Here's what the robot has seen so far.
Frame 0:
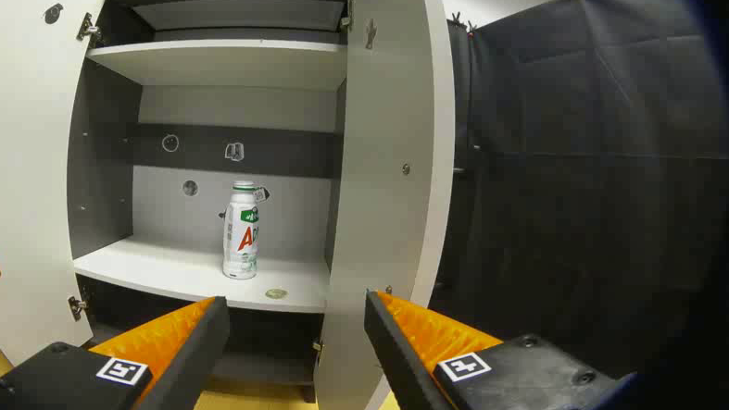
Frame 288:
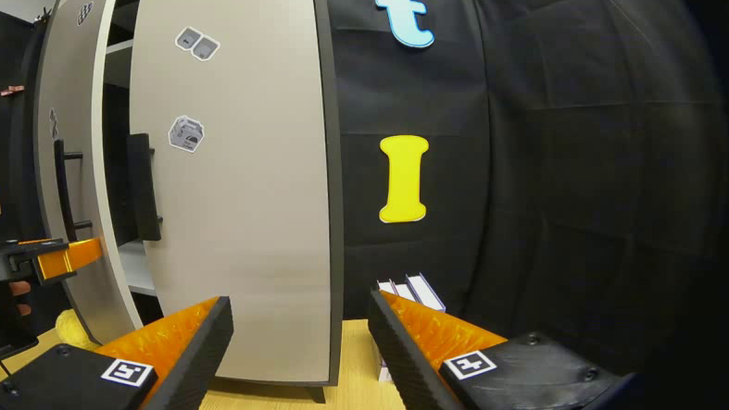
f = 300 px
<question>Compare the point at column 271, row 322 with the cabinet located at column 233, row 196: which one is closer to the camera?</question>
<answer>The cabinet located at column 233, row 196.</answer>
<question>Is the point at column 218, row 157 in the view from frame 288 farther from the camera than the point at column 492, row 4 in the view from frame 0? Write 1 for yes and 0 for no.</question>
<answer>0</answer>
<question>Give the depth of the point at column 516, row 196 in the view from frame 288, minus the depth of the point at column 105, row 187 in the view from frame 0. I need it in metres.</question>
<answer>0.444 m.</answer>
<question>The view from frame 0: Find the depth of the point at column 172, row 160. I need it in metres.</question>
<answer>Roughly 0.603 m.</answer>
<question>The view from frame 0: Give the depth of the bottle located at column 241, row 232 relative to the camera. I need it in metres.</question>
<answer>Roughly 0.490 m.</answer>
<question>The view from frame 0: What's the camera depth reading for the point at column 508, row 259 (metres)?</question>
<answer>Roughly 0.933 m.</answer>
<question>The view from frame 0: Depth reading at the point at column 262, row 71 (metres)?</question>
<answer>Roughly 0.498 m.</answer>
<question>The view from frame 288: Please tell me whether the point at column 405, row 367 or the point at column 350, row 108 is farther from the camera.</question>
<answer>The point at column 350, row 108.</answer>
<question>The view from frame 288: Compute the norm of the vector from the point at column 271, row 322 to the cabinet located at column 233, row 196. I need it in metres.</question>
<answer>Roughly 0.210 m.</answer>
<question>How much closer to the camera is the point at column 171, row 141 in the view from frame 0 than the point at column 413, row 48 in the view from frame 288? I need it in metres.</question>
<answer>0.278 m.</answer>
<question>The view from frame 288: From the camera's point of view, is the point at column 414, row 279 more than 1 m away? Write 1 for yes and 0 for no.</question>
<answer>0</answer>
